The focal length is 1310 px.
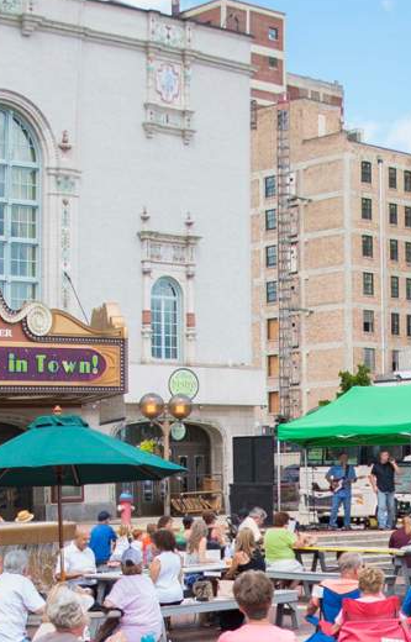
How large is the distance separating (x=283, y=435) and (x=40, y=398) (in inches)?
606

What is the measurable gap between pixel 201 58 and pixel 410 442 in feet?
82.2

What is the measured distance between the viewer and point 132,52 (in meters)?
44.5

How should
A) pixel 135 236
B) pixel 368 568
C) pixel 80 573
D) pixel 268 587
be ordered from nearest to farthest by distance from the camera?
pixel 268 587, pixel 368 568, pixel 80 573, pixel 135 236

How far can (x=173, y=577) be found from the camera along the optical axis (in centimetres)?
1490

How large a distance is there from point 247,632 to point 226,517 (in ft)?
81.8

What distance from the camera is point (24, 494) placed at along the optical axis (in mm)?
39367

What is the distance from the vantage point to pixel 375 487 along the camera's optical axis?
3310cm

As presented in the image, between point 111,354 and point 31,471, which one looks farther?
point 111,354

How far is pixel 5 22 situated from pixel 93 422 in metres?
12.9

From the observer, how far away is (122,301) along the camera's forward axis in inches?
1701

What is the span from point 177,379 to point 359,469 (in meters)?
7.04

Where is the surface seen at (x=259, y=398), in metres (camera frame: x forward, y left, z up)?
(45.91, -1.90, -2.70)

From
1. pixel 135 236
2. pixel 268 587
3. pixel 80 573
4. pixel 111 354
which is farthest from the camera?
pixel 135 236

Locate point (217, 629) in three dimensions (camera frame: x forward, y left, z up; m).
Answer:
(17.24, -0.16, -4.04)

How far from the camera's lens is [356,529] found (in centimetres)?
3179

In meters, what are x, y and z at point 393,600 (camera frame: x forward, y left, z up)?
(11.65, -1.67, -2.49)

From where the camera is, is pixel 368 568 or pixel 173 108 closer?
pixel 368 568

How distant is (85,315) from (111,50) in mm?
9045

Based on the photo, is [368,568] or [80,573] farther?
[80,573]

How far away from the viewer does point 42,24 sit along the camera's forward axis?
1653 inches

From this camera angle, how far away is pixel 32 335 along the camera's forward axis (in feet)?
114

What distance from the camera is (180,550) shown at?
858 inches
